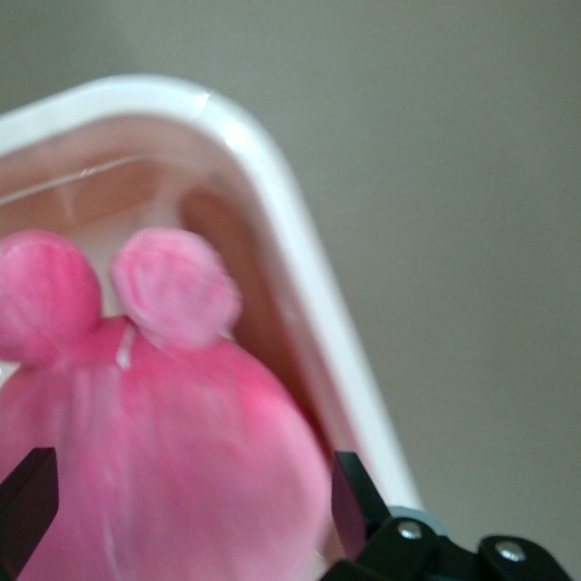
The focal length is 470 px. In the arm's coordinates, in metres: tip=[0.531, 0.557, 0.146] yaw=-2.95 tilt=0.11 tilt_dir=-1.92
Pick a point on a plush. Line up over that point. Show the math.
Plush: at (194, 477)
Spot straight below the gripper: (199, 449)
Error right in the image ≈ -0.002 m
Error up in the image ≈ -0.010 m
Image right, in the arm's axes = (cos(yaw), sin(yaw)) = (cos(-2.95), sin(-2.95)) = (-0.982, -0.190)
Image up, in the arm's axes = (-sin(yaw), cos(yaw)) = (0.190, -0.982)
Move = error right × image right + error up × image up = -0.002 × (-0.982, -0.190) + (-0.010) × (0.190, -0.982) = (0.000, 0.010) m
New position = tip + move = (0.531, 0.557) + (0.000, 0.010) = (0.531, 0.567) m
Distance to move = √(0.000² + 0.010²) = 0.010 m
Already lined up (within 0.02 m)? 0.010 < 0.02, so yes
